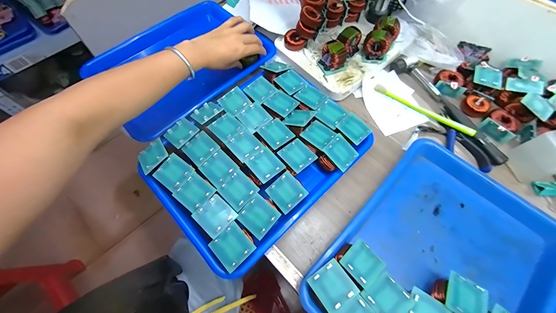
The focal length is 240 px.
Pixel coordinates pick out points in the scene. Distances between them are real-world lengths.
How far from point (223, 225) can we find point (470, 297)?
31.7cm

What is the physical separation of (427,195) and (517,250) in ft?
0.453

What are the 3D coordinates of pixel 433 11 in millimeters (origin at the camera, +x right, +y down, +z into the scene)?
(318, -296, 494)

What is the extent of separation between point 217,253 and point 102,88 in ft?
0.820

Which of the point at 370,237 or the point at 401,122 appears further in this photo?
the point at 401,122

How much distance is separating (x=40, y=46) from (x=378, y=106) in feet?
4.127

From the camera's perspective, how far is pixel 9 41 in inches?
35.52

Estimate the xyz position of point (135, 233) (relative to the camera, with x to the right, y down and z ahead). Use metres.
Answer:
(-0.656, 0.355, 1.116)

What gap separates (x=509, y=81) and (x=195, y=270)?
0.721m

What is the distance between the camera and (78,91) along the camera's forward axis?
0.931ft

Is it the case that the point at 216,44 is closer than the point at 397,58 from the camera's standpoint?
Yes

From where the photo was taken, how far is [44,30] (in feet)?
3.063

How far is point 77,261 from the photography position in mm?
1016

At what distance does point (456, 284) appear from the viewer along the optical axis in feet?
0.986

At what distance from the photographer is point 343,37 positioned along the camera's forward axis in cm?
46.6

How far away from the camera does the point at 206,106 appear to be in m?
0.426

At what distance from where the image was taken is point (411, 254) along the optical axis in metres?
0.350

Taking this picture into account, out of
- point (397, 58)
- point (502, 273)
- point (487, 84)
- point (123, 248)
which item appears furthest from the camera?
point (123, 248)

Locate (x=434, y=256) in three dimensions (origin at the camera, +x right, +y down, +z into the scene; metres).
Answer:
(0.227, 0.144, 0.350)

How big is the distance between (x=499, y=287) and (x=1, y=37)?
1.591 metres

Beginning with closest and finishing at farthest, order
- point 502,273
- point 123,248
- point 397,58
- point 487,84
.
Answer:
point 502,273 < point 487,84 < point 397,58 < point 123,248

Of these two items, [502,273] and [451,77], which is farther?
[451,77]

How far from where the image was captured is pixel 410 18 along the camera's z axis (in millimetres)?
526
